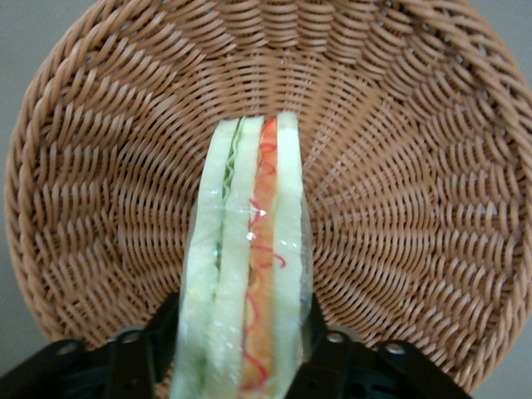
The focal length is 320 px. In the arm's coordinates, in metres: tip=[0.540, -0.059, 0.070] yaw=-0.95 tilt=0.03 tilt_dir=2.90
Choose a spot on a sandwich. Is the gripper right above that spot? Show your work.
Sandwich: pixel (250, 275)
Going straight down, the gripper lands at: (244, 307)
Error right in the picture ≈ 0.006 m
Error up in the picture ≈ 0.027 m
Picture right, in the arm's axes = (cos(yaw), sin(yaw)) = (cos(-0.95), sin(-0.95)) = (0.582, -0.813)
Picture up, in the arm's axes = (-sin(yaw), cos(yaw)) = (0.813, 0.582)
Move = error right × picture right + error up × picture up = 0.006 × (0.582, -0.813) + 0.027 × (0.813, 0.582) = (0.025, 0.011) m
Target = tip + move = (0.540, -0.059) + (0.025, 0.011) = (0.565, -0.048) m
Distance to move = √(0.025² + 0.011²) = 0.027 m
Lined up (within 0.02 m)? 0.027 ≥ 0.02, so no
